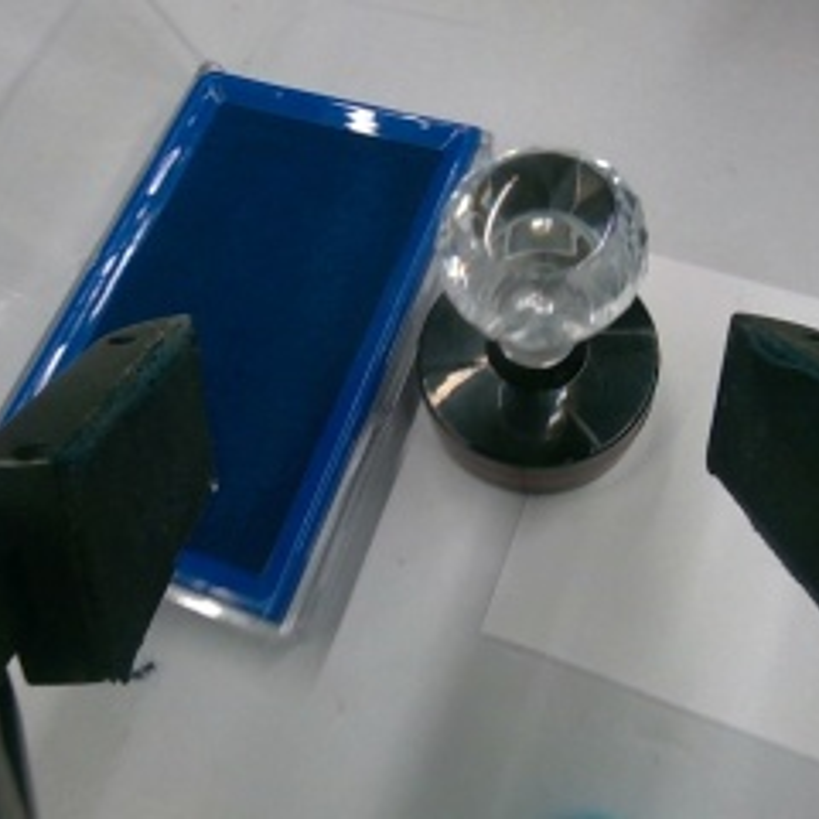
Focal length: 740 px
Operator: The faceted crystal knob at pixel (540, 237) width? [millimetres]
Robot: 34 millimeters
